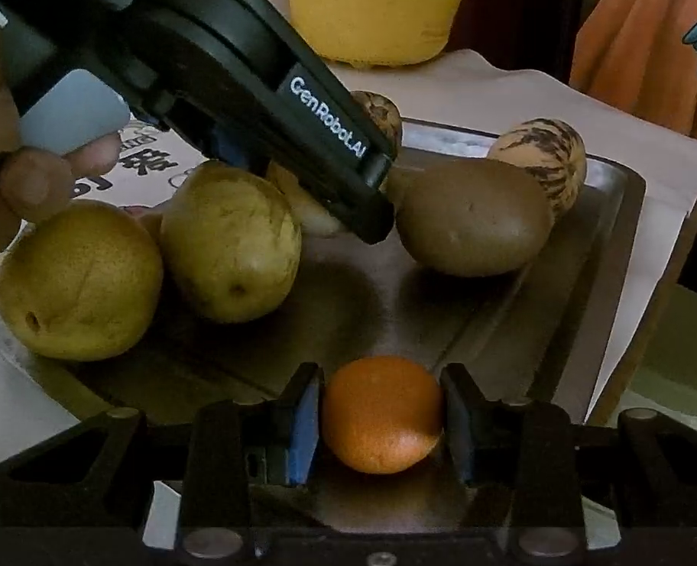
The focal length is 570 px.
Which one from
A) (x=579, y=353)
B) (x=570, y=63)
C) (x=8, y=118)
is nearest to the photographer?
(x=8, y=118)

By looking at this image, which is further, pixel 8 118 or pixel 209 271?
pixel 209 271

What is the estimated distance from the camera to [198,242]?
0.186 metres

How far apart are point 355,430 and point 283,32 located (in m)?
0.093

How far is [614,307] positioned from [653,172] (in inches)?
9.48

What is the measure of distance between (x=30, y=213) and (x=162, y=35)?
6.2cm

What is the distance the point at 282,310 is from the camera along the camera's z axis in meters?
0.219

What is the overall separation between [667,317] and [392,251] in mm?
557

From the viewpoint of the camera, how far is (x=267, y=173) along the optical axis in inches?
8.48

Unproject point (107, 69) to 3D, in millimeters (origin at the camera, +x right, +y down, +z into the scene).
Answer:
(-66, -56, 136)

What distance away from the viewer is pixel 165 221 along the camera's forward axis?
0.196 meters

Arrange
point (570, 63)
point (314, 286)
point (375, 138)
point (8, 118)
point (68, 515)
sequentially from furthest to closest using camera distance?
point (570, 63), point (314, 286), point (375, 138), point (8, 118), point (68, 515)

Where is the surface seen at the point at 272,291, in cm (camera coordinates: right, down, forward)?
(-2.6, 0.3, 19.6)

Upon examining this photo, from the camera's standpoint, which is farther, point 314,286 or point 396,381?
point 314,286

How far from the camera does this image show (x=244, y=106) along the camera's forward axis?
134 millimetres

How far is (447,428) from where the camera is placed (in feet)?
0.427

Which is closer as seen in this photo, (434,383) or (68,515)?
(68,515)

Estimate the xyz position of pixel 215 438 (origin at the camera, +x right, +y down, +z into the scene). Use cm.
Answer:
(-2.0, 2.4, 8.4)

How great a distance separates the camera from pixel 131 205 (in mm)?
288

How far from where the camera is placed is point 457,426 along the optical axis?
0.115m

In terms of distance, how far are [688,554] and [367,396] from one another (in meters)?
0.089

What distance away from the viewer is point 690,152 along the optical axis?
1.398 ft

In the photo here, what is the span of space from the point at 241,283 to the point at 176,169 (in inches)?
6.63
